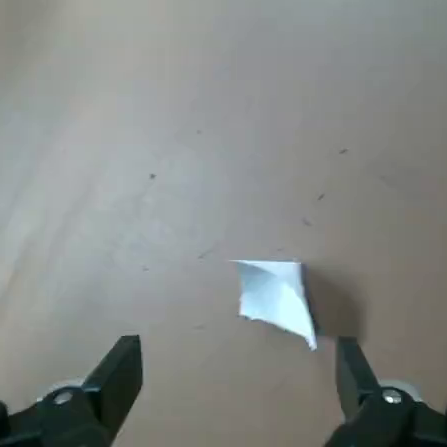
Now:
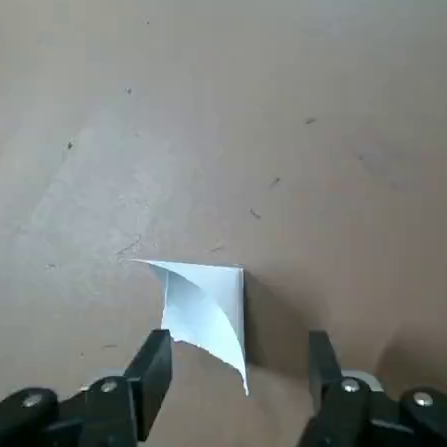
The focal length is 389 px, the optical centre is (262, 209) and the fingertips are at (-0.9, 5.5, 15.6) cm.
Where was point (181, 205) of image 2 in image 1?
[247, 218]
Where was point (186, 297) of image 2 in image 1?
[260, 285]
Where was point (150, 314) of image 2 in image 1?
[230, 300]
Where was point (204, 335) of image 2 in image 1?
[275, 313]
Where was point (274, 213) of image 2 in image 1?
[321, 221]
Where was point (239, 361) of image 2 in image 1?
[306, 329]
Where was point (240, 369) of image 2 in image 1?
[306, 335]
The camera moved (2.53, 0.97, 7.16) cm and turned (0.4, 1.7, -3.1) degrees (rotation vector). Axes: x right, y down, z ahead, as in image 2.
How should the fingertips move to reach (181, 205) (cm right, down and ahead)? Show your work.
Match in image 1: (247, 218)
Lens distortion: small
Without the rotation = (247, 218) rotated by (-0.4, -1.7, 3.1) degrees = (235, 220)
Disparity in x = 235 − 181 = 54 px
Pixels from centre = 235 − 262 = -27 px
Depth = (focal length × move right − pixels from centre × move ahead) / disparity = (389 × 2.53 − (-27) × 7.16) / 54 = (984.17 − (-193.32)) / 54 = 1177.49 / 54 = 21.8 cm
Right of the camera = (x − centre x) × depth / focal length = (181 − 262) × 21.8 / 389 = -4.5 cm
Down from the camera = (y − centre y) × depth / focal length = (205 − 209) × 21.8 / 389 = -0.2 cm
Offset = (right, down, depth) − fingertips = (-4.5, -0.2, 21.8) − (-0.9, 5.5, 15.6) = (-3.6, -5.7, 6.2) cm
Would the fingertips close on that exact spot? no
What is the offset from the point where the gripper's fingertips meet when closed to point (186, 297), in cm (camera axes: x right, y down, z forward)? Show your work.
Match in image 1: (260, 285)
Lens distortion: small
Without the rotation = (260, 285) rotated by (-0.4, -1.7, 3.1) degrees = (244, 287)
Disparity in x = 244 − 186 = 58 px
Pixels from centre = 244 − 262 = -18 px
Depth = (focal length × move right − pixels from centre × move ahead) / disparity = (389 × 2.53 − (-18) × 7.16) / 58 = (984.17 − (-128.88)) / 58 = 1113.05 / 58 = 19.2 cm
Right of the camera = (x − centre x) × depth / focal length = (186 − 262) × 19.2 / 389 = -3.8 cm
Down from the camera = (y − centre y) × depth / focal length = (297 − 209) × 19.2 / 389 = 4.3 cm
Offset = (right, down, depth) − fingertips = (-3.8, 4.3, 19.2) − (-0.9, 5.5, 15.6) = (-2.9, -1.2, 3.6) cm
Would the fingertips close on that exact spot? no
